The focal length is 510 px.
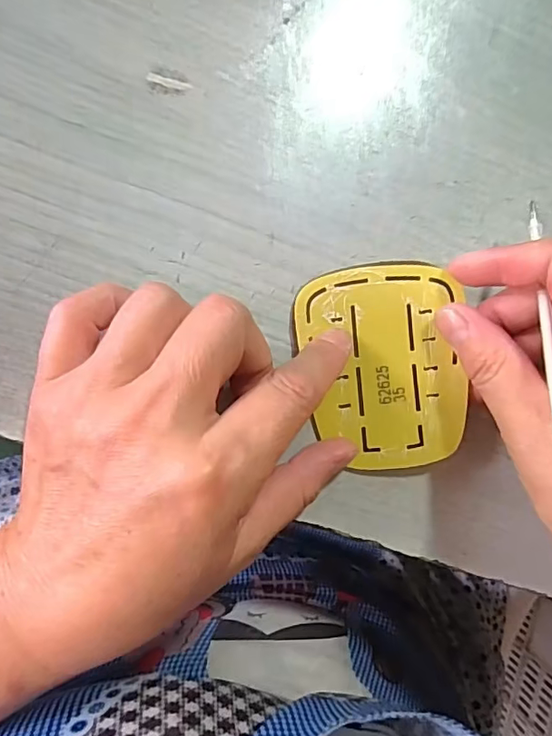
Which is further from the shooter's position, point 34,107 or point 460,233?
point 460,233

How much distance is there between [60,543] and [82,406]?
4.6 centimetres

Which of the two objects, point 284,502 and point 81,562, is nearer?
point 81,562

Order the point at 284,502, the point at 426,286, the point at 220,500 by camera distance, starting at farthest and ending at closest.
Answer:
1. the point at 426,286
2. the point at 284,502
3. the point at 220,500

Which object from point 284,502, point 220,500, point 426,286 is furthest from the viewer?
point 426,286

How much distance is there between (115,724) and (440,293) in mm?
203

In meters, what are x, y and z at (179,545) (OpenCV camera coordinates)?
(-0.029, 0.053, 0.151)

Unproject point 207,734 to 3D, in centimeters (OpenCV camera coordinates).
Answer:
(-2.5, 13.4, 18.6)

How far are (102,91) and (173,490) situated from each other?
156 millimetres

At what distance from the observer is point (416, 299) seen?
0.704 feet

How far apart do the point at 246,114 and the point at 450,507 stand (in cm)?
18.9

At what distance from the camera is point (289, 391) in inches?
6.64

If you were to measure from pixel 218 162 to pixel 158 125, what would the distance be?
0.089 ft

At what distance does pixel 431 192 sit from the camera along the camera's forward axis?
222 millimetres

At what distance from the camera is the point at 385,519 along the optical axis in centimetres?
21.9

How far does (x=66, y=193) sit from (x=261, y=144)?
0.263 feet

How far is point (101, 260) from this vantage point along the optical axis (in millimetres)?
201

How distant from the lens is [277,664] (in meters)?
0.250

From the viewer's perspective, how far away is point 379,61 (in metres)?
0.216

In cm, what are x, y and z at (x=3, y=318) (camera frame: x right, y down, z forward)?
(-10.4, -1.9, 19.5)

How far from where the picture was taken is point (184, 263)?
0.676ft

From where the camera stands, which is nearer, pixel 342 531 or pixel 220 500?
pixel 220 500

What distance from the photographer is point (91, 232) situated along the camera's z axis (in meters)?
0.200
